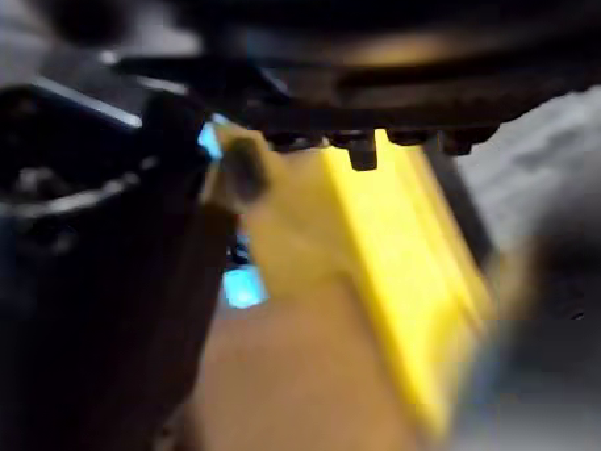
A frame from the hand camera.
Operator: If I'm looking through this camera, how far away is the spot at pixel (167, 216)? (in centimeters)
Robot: Close to 6.3 centimeters.
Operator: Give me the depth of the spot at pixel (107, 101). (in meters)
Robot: Estimated at 0.063 meters.
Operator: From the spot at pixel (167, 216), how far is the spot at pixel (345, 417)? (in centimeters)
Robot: 62.0 centimeters or so.
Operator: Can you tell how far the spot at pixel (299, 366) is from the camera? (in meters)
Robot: Approximately 0.593 meters.
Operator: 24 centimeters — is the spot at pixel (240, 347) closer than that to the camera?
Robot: No.
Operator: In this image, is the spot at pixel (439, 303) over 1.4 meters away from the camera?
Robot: No.
